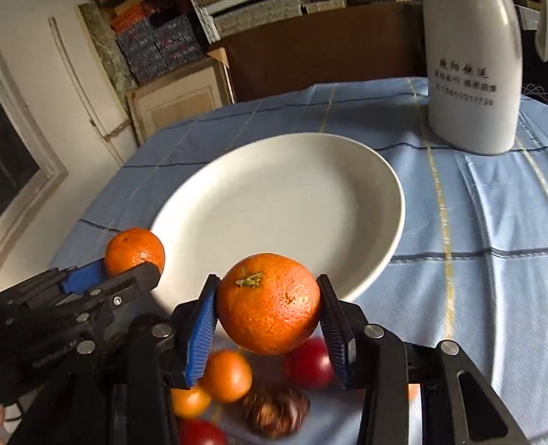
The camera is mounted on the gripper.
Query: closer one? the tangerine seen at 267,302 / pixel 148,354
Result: Pixel 148,354.
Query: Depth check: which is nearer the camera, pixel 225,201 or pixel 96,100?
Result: Pixel 225,201.
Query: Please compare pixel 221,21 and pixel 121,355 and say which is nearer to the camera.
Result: Pixel 121,355.
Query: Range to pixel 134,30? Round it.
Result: 1.02 m.
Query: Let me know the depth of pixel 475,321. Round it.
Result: 0.14 m.
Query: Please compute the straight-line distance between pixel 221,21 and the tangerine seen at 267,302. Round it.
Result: 1.27 m.
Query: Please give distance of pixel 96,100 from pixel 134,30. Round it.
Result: 0.45 m.
